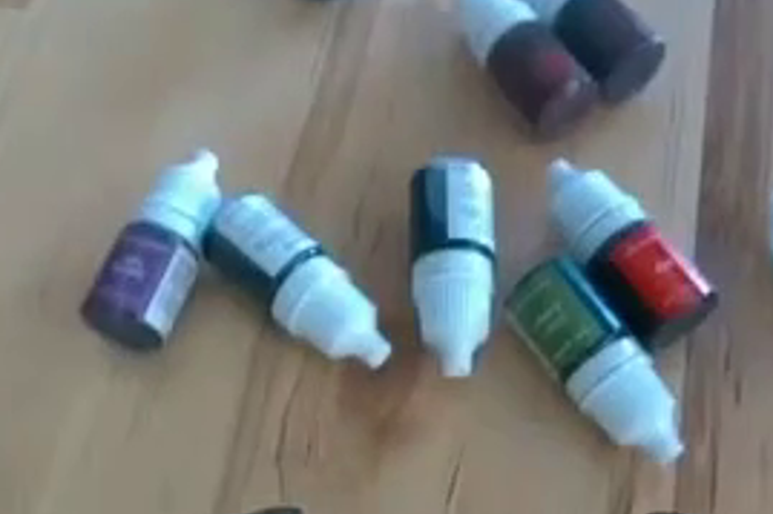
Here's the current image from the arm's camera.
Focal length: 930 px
### Width of the outlier bottle at x=268, y=257 please. [inches] Leave out the unit.
0.7

### Hey, how wide's the dark bottle at x=133, y=302, in inches? Leave out the unit.
0.7

### how long is the thing, the outlier bottle at x=268, y=257
[inches] Leave out the unit.
1.9

### distance from the outlier bottle at x=268, y=257 to the dark bottle at x=133, y=302, in inches? Leave out the unit.
1.2

